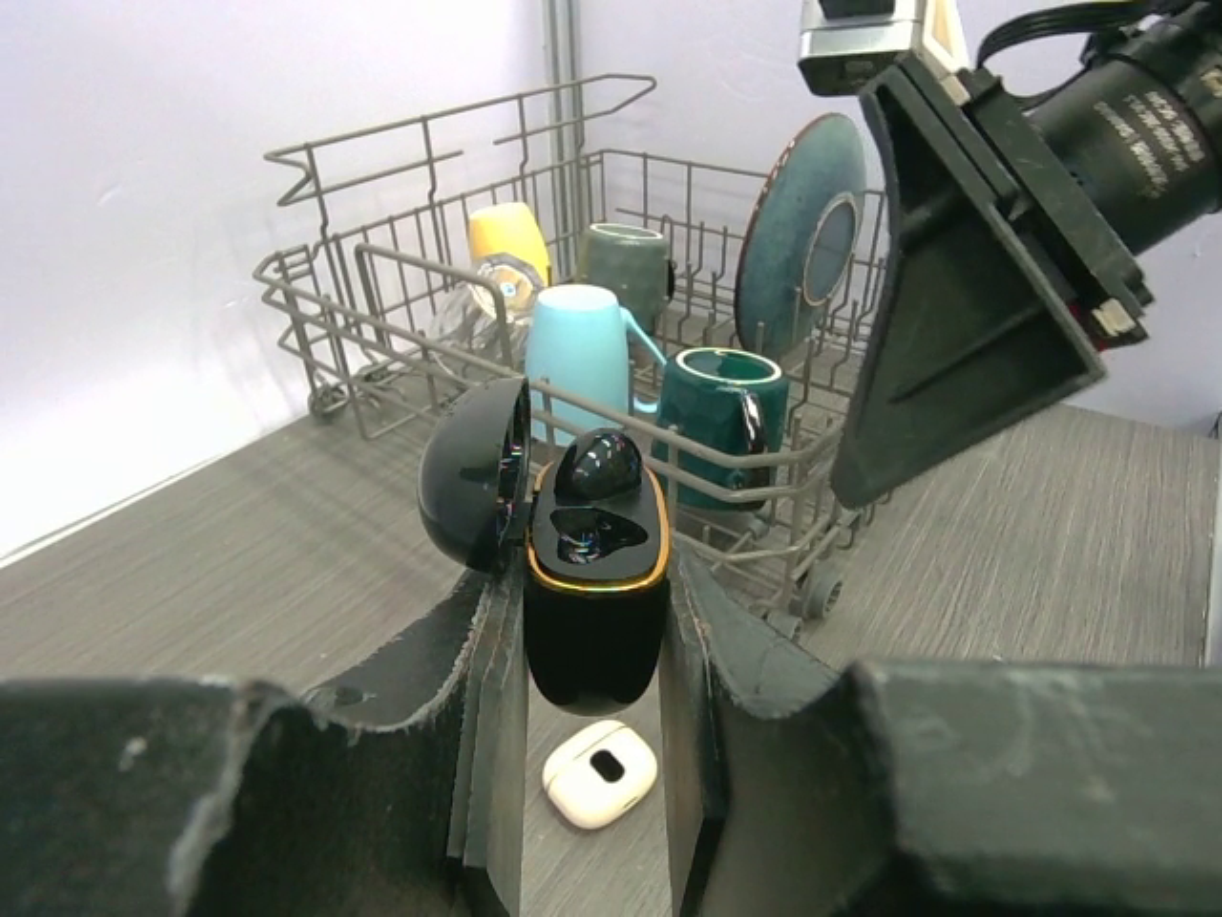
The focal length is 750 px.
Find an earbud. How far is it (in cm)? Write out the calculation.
Pixel: (600, 467)
Edges: (558, 466), (642, 466)
Size in the image = 642 - 558 = 84 px
Actual size ≈ 1.5 cm
Distance from the camera = focal length × actual size / size in the image = 750 × 1.5 / 84 = 13.4 cm
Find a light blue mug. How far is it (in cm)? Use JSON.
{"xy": [583, 325], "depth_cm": 52.4}
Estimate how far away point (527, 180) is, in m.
0.824
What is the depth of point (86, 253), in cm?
53.6
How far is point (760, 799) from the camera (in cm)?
5.1
